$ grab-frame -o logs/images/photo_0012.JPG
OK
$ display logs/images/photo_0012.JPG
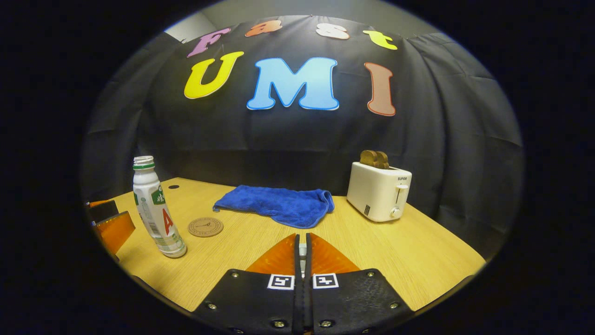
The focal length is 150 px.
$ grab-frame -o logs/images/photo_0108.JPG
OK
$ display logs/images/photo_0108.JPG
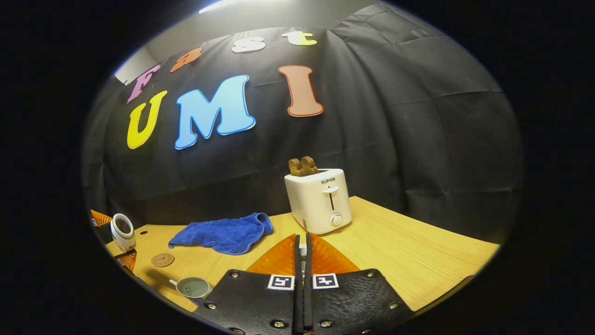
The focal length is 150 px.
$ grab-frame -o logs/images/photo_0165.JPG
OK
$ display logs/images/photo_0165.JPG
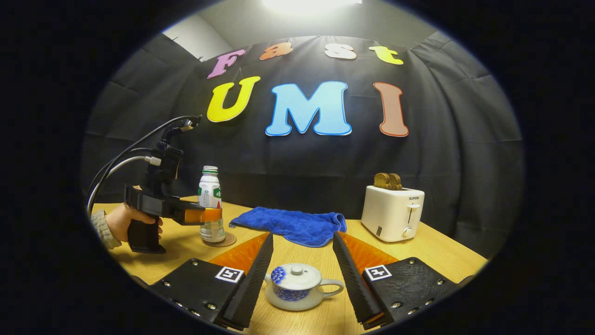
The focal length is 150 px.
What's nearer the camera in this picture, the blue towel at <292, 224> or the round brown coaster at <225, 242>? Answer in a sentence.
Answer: Comparing the blue towel at <292, 224> and the round brown coaster at <225, 242>, the smaller distance from the camera belongs to the round brown coaster.
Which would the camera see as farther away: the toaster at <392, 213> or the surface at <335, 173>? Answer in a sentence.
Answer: Between the toaster at <392, 213> and the surface at <335, 173>, the object deeper in the scene is the surface at <335, 173>.
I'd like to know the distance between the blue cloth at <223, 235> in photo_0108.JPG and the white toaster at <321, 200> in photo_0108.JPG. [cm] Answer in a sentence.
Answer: Measured point to point, the blue cloth at <223, 235> in photo_0108.JPG and the white toaster at <321, 200> in photo_0108.JPG are 31.2 cm apart.
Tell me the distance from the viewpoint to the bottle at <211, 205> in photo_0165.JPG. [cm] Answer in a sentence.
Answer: The photo places the bottle at <211, 205> in photo_0165.JPG at a depth of 26.1 cm.
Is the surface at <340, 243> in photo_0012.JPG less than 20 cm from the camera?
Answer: no
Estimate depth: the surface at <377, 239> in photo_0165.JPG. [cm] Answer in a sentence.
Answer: The distance from the camera to the surface at <377, 239> in photo_0165.JPG is 35.8 cm.
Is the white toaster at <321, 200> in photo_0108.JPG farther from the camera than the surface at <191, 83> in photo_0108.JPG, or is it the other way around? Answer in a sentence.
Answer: Between the white toaster at <321, 200> in photo_0108.JPG and the surface at <191, 83> in photo_0108.JPG, the more distant from the lens is the surface at <191, 83> in photo_0108.JPG.
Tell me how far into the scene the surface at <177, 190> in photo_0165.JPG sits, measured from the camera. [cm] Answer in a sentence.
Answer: The photo places the surface at <177, 190> in photo_0165.JPG at a depth of 60.3 cm.
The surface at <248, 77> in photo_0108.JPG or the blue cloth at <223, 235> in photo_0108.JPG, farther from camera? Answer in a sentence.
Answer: Comparing the surface at <248, 77> in photo_0108.JPG with the blue cloth at <223, 235> in photo_0108.JPG, the object at greater depth is the surface at <248, 77> in photo_0108.JPG.
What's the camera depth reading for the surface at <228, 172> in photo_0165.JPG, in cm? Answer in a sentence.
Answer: The scene depth at the surface at <228, 172> in photo_0165.JPG is 66.1 cm.
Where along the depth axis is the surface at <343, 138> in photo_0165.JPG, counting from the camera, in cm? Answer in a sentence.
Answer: The camera sees the surface at <343, 138> in photo_0165.JPG at a depth of 58.2 cm.
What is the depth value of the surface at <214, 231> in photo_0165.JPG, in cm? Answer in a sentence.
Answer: From where the picture was taken, the surface at <214, 231> in photo_0165.JPG is about 26.3 cm away.
